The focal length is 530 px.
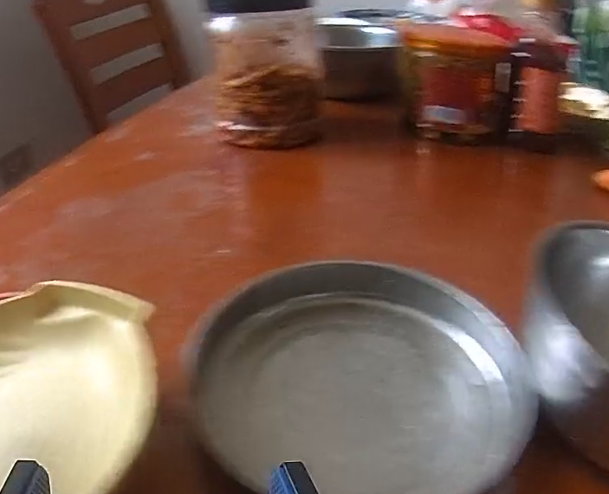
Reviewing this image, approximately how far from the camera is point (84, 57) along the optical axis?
3.380ft

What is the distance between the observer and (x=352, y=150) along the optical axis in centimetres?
45.2

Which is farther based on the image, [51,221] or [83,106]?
[83,106]

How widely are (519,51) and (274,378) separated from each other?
386 mm

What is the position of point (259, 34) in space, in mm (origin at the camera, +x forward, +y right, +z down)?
(403, -27, -170)

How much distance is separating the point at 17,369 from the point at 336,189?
0.832 ft

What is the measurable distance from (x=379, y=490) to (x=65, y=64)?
3.516 feet

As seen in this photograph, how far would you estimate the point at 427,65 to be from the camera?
1.475 ft

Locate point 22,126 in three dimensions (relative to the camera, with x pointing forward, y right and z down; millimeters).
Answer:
(1201, -690, -331)

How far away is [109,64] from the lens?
1.19 m

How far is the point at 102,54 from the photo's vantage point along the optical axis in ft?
3.57

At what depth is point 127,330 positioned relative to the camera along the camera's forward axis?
18.8 cm

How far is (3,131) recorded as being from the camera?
113.7cm

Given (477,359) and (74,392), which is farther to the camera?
(477,359)

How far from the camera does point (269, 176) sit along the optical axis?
40.6cm

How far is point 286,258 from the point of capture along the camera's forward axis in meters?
0.31

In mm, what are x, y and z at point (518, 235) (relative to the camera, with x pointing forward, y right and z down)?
(339, 144, -12)

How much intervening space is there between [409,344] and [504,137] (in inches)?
12.55

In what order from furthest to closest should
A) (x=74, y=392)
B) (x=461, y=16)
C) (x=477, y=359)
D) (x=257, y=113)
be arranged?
1. (x=461, y=16)
2. (x=257, y=113)
3. (x=477, y=359)
4. (x=74, y=392)

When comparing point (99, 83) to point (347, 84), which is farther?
point (99, 83)

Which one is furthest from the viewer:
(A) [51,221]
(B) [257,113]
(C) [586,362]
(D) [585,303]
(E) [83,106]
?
(E) [83,106]

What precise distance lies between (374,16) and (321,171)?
22.09 inches

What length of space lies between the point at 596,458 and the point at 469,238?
178 mm
